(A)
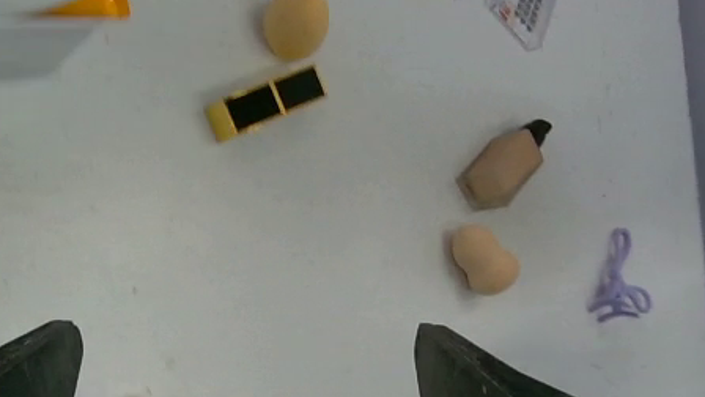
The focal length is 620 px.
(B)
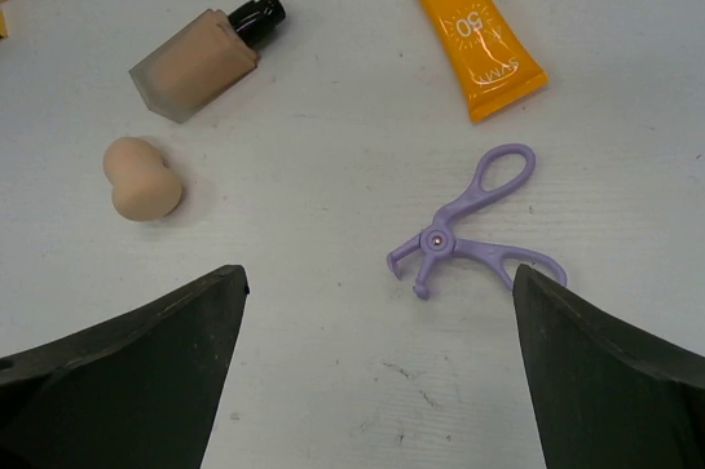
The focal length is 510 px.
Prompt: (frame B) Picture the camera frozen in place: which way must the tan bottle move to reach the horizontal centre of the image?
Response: Right

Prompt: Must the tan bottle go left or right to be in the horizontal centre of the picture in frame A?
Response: Left

